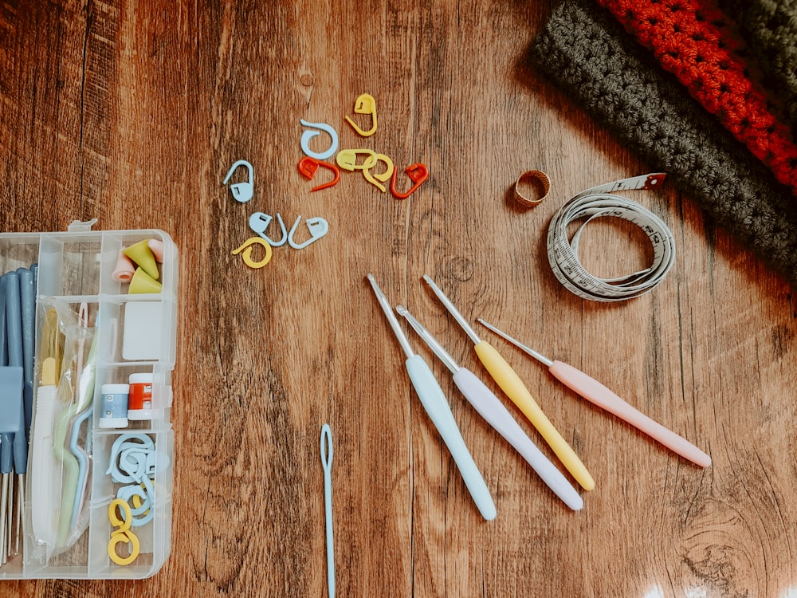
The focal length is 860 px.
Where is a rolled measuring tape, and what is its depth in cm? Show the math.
Pixel: (610, 209)
Opposite edges: (562, 282), (665, 175)
Apparent size = sqrt((665 - 562)^2 + (282 - 175)^2) = 149 px
Actual size ≈ 7.6 cm
Distance from the camera = focal length * actual size / apparent size = 860 * 7.6 / 149 = 43.9 cm
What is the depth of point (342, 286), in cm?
44.7
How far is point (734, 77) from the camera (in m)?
0.421
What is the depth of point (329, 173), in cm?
45.4
